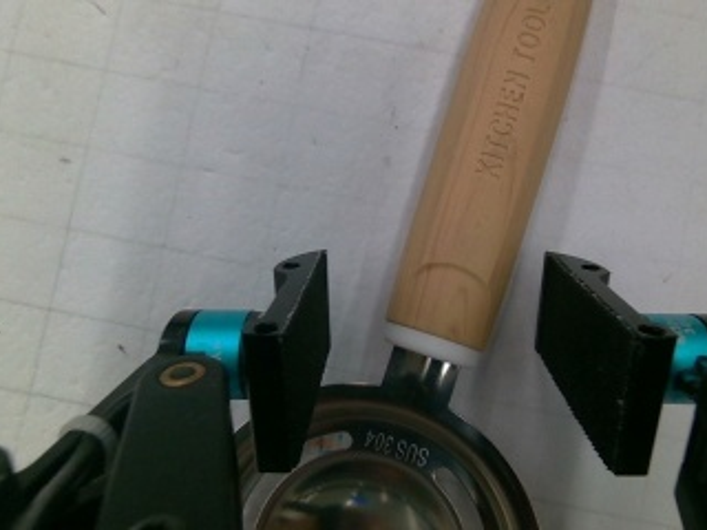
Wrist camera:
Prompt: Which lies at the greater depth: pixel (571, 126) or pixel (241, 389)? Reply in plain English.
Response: Pixel (571, 126) is further away.

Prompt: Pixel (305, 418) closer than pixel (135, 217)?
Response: yes

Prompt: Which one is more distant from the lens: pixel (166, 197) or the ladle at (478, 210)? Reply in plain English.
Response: Pixel (166, 197) is farther.

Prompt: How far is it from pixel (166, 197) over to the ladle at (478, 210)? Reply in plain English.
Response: About 7.3 cm, straight-line.

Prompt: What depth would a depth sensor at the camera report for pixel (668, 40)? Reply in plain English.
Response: It's 10.9 cm away.

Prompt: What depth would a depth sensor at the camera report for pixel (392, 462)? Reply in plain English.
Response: The camera is 9.8 cm from pixel (392, 462).

